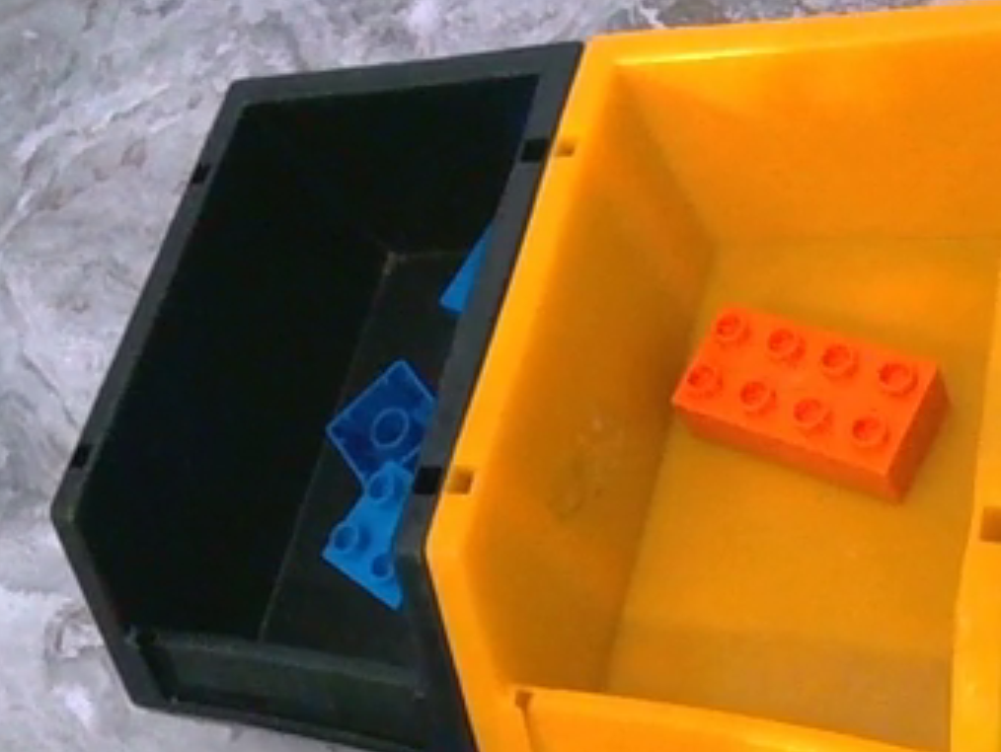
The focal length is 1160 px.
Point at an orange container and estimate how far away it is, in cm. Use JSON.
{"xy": [694, 629], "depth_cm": 30.1}
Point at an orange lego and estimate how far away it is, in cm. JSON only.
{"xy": [833, 407], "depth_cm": 29.0}
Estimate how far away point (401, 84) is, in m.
0.312
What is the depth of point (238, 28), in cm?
49.2
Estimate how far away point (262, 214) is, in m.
0.344
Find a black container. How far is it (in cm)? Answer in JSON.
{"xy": [345, 188], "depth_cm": 36.4}
